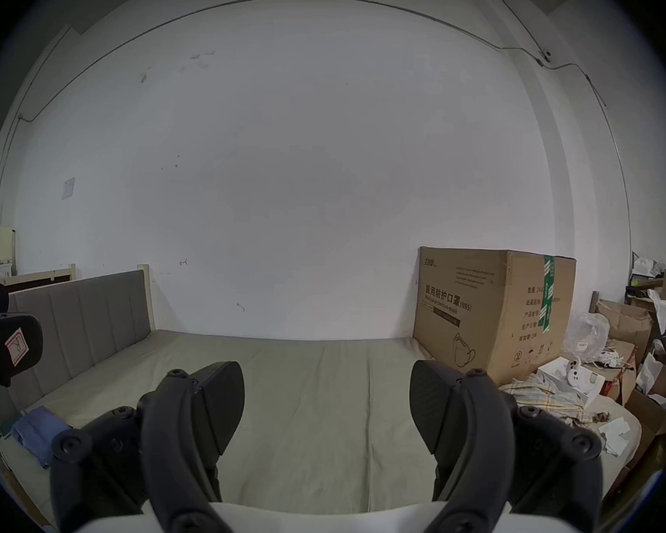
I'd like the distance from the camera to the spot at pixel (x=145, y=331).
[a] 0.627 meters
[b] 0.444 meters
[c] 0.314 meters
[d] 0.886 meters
d
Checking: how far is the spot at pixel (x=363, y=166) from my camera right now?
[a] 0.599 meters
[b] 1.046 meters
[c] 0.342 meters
b
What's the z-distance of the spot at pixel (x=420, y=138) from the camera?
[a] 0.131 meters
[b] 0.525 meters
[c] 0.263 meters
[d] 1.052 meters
d
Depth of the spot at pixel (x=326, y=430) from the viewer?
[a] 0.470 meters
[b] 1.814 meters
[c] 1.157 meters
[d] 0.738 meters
a
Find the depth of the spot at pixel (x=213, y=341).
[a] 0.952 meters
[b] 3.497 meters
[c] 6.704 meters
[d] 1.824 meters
a
